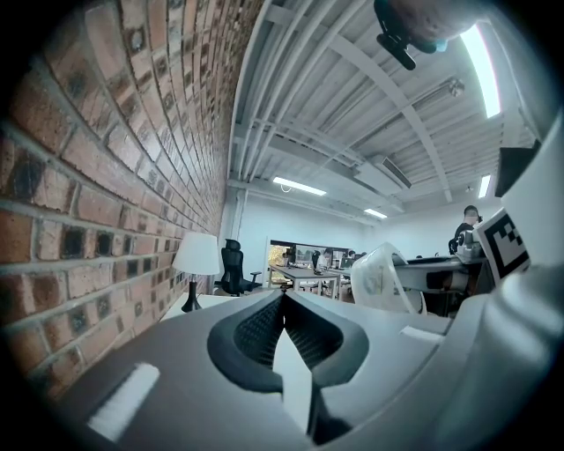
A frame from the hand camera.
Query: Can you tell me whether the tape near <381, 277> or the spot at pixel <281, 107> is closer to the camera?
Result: the tape near <381, 277>
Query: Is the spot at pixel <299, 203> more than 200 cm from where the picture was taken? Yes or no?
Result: yes
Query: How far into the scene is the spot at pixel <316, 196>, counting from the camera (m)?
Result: 3.706 m
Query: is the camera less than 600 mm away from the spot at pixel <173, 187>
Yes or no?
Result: yes
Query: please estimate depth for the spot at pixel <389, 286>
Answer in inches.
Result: 3.7 in
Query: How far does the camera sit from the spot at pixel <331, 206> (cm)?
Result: 388.1 cm
